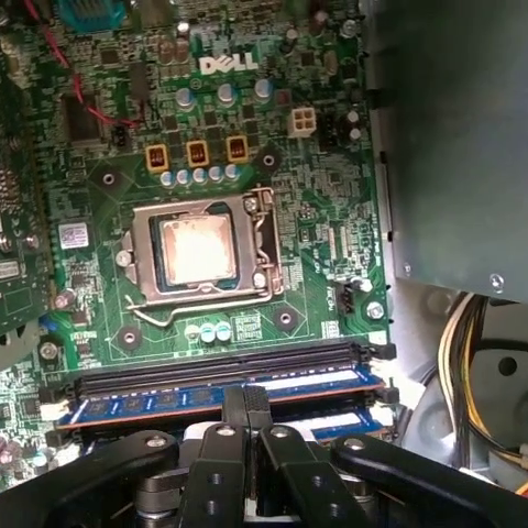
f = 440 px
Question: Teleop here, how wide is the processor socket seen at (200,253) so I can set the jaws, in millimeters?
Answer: approximately 51 mm

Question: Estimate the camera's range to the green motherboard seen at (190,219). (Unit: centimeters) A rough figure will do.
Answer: approximately 20 cm

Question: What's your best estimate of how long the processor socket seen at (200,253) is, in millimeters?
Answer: approximately 73 mm

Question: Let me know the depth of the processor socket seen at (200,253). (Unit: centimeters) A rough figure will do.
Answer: approximately 20 cm

